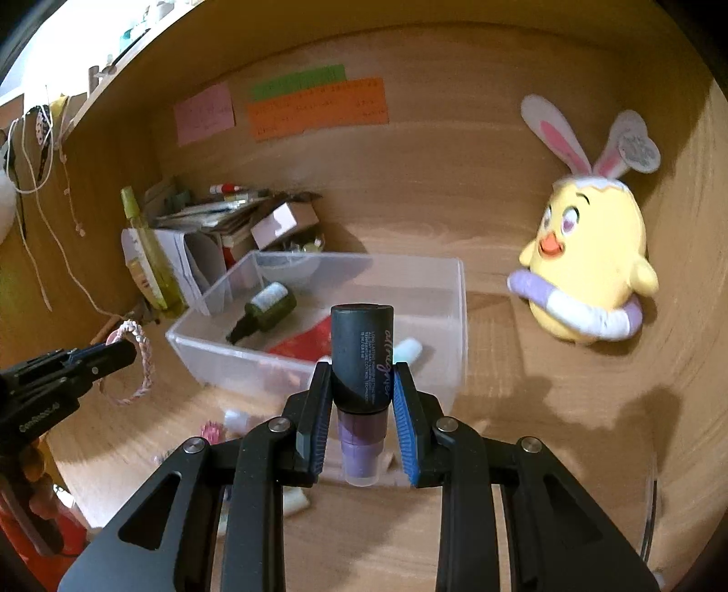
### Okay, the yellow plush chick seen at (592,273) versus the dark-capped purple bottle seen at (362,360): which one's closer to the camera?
The dark-capped purple bottle is nearer.

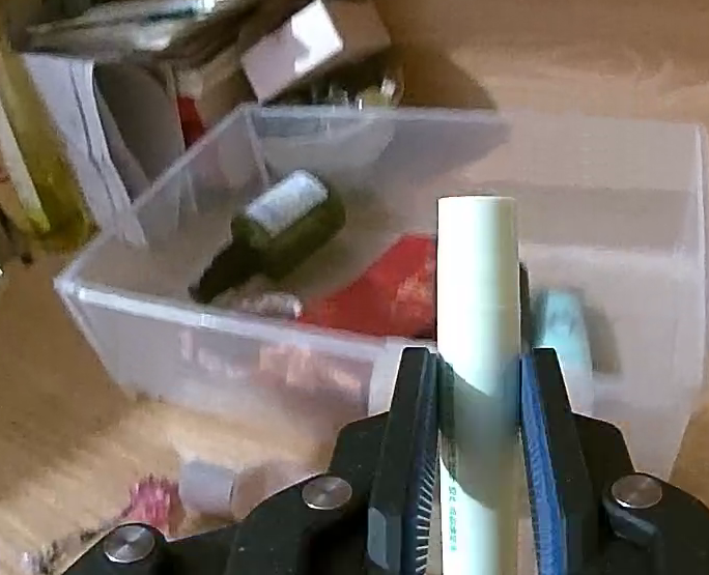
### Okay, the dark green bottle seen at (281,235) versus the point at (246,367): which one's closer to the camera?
The point at (246,367) is nearer.

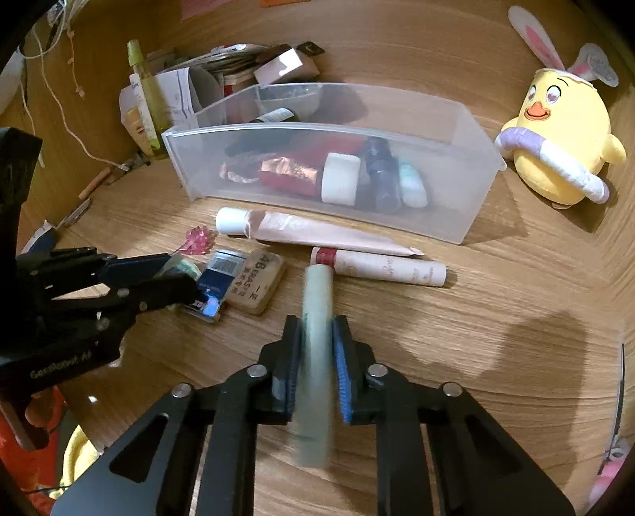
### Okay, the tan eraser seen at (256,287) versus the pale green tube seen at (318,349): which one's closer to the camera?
The pale green tube is nearer.

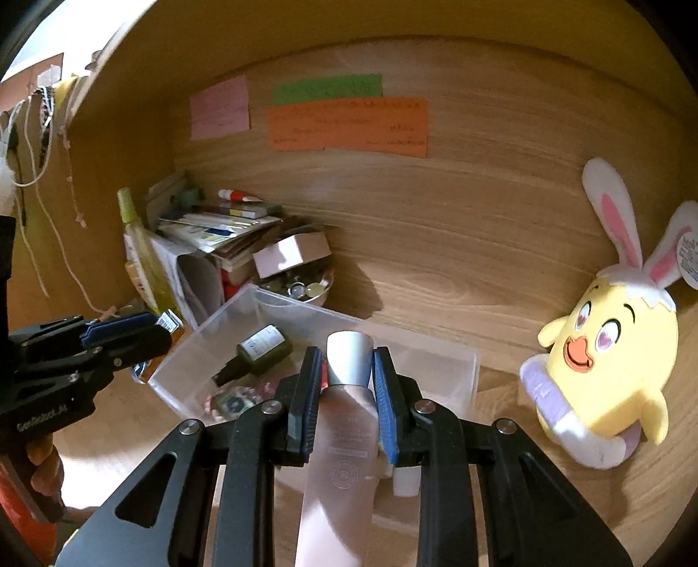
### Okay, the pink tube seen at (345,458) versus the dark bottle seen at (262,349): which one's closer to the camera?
The pink tube is nearer.

